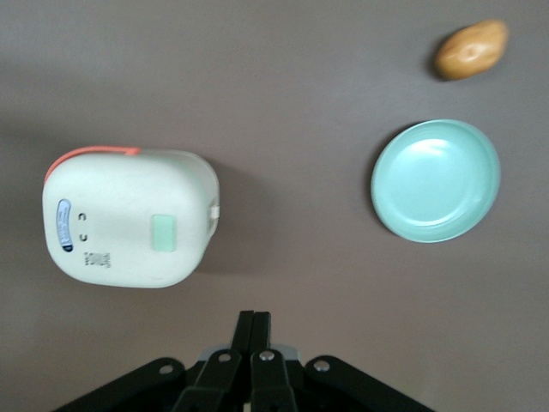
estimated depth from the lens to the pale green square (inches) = 15
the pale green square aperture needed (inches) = 1
